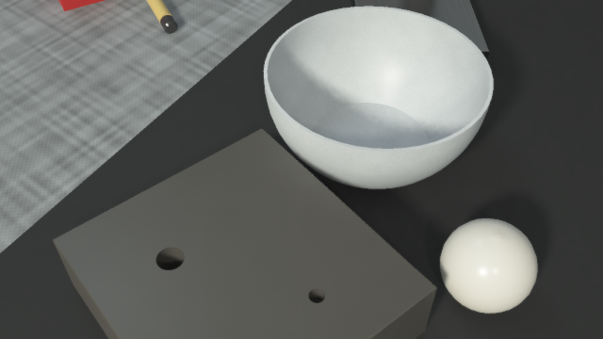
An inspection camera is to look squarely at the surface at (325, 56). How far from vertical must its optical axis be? 68°
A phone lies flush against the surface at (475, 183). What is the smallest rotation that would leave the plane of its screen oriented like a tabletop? 0°
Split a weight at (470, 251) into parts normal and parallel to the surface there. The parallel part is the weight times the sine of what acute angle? 37°
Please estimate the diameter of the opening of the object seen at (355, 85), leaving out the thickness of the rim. 9 cm
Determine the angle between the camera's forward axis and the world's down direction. 43°
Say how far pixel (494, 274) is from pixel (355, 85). 13 cm
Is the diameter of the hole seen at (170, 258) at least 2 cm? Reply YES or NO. NO
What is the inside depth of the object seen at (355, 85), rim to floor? 4 cm
